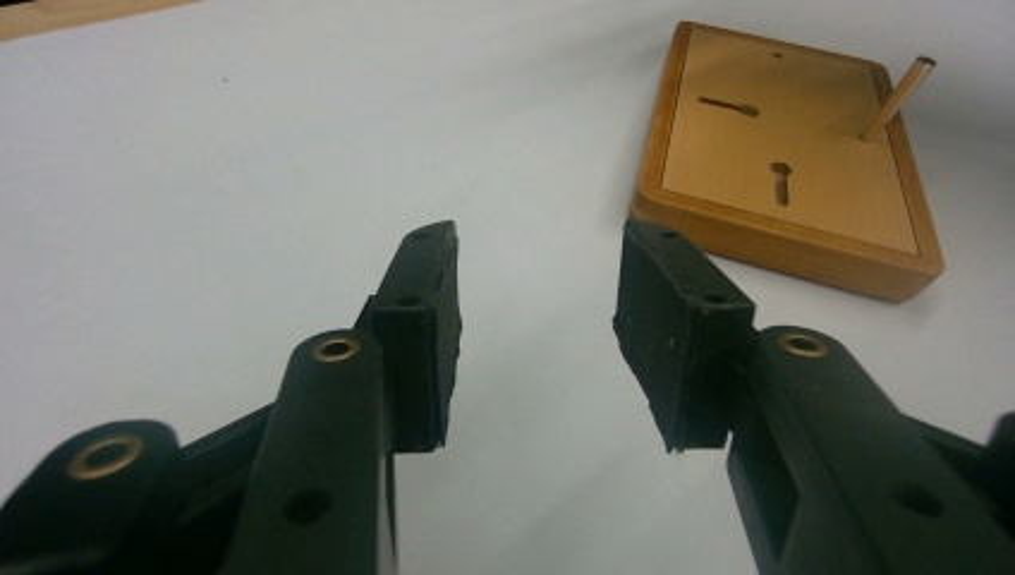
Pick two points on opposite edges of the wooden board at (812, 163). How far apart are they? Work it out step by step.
Actual span ~ 13.0 cm
Edges: (651, 123), (921, 190)
Span in the image = sqrt((921 - 651)**2 + (190 - 123)**2) = 278 px
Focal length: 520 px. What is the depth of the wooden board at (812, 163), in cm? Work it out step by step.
Distance from the camera = focal length * actual span / span in the image = 520 * 13.0 / 278 = 24.3 cm
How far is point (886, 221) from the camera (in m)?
0.227
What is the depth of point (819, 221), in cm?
22.3
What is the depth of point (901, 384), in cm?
19.5
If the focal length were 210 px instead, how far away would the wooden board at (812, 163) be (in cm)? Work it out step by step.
Distance from the camera = focal length * actual span / span in the image = 210 * 13.0 / 278 = 9.8 cm
